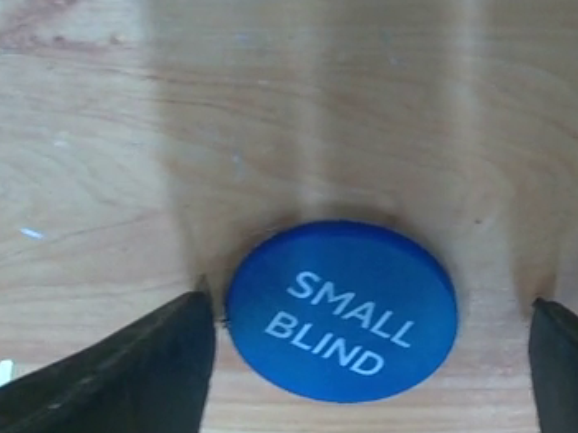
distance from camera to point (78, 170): 138 millimetres.
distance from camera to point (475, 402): 163 millimetres.
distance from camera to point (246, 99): 125 millimetres.
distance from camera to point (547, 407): 122 millimetres.
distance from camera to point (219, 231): 143 millimetres.
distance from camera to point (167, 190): 138 millimetres.
